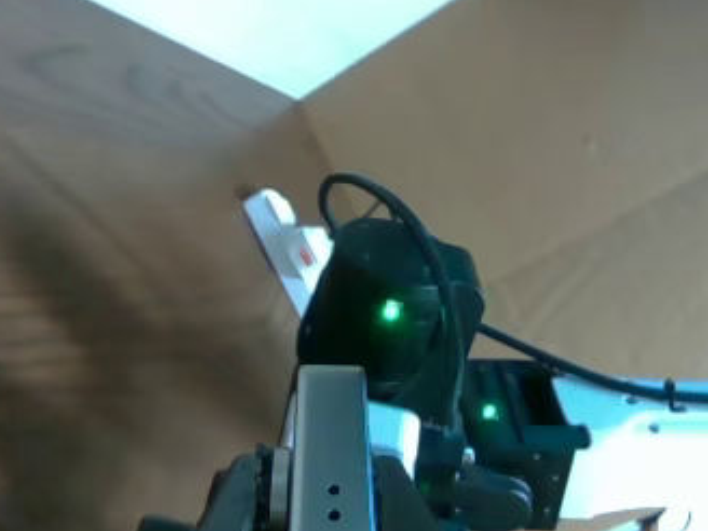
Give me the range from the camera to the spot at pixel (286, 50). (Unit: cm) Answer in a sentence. The spot at pixel (286, 50) appears at a camera distance of 96.4 cm.
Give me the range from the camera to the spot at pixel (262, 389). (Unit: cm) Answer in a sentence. The spot at pixel (262, 389) appears at a camera distance of 57.7 cm.
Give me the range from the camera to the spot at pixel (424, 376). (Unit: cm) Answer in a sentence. The spot at pixel (424, 376) appears at a camera distance of 30.5 cm.
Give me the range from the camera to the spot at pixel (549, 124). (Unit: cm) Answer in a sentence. The spot at pixel (549, 124) appears at a camera distance of 104.8 cm.
